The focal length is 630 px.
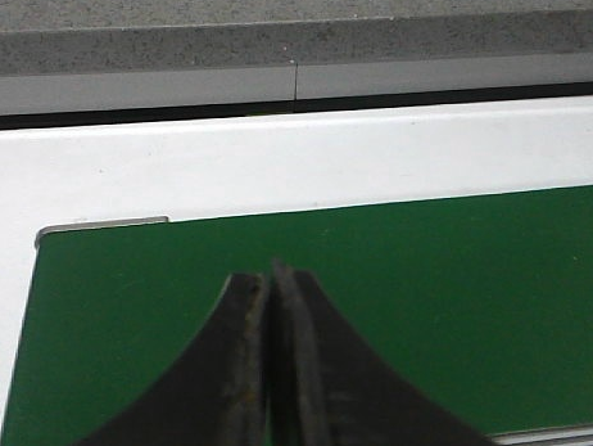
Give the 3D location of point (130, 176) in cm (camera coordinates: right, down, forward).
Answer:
(-13.6, -3.8, 51.0)

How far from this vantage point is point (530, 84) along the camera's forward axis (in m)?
0.594

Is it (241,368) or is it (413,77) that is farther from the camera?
(413,77)

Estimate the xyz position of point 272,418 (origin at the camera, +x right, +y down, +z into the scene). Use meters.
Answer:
(-0.004, 0.034, 0.113)

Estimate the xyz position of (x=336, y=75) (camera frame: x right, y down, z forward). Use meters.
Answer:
(0.036, -0.132, 0.555)

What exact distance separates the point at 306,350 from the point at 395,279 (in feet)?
0.914

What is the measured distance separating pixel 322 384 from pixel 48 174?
18.92 inches

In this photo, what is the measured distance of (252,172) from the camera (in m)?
0.517

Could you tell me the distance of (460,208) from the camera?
40.1cm

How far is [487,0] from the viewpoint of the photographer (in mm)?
528

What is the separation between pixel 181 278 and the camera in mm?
358

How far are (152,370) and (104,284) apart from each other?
0.206 feet

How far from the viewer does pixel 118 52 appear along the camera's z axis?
0.504 m

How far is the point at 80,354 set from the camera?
32.4 centimetres

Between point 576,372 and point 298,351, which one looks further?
point 576,372

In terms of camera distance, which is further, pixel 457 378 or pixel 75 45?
pixel 75 45

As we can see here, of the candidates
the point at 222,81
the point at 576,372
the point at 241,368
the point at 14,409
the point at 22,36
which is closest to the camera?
the point at 241,368

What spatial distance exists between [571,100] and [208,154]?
0.340m

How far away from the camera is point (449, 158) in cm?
53.5

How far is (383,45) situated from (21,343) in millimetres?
365

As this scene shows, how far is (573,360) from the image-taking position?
329 mm

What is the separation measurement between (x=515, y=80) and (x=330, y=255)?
32.1 cm

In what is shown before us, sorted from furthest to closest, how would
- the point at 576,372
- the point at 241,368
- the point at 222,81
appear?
the point at 222,81, the point at 576,372, the point at 241,368
